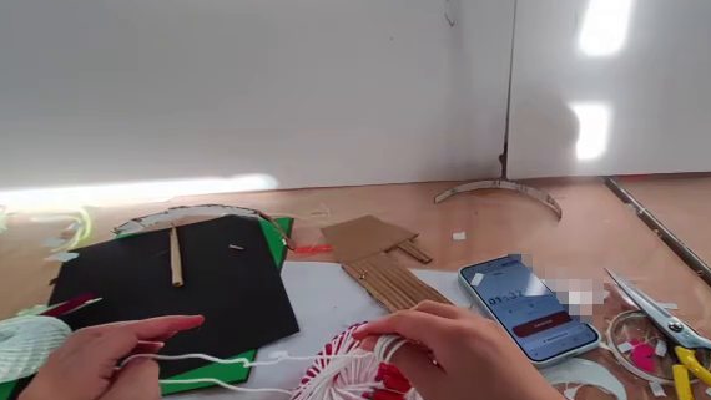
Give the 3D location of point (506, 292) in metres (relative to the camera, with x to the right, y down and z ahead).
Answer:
(0.148, 0.121, 0.362)

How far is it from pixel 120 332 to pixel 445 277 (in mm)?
271

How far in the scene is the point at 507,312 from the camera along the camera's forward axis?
1.122 ft

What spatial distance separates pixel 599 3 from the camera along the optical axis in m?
0.431

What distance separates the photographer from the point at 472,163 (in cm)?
63.4

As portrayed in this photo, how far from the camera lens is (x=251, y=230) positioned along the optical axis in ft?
1.916

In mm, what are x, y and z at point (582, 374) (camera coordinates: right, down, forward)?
(183, 189, 275)

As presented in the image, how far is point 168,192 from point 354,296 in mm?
464

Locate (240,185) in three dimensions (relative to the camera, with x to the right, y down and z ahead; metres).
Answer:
(-0.168, -0.028, 0.694)

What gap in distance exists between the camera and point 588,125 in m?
0.518

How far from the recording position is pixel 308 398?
27.3cm

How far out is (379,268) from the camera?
1.482 feet

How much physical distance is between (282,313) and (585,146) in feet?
1.629

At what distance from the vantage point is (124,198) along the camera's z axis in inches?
29.34

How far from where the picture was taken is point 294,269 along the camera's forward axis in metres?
0.482
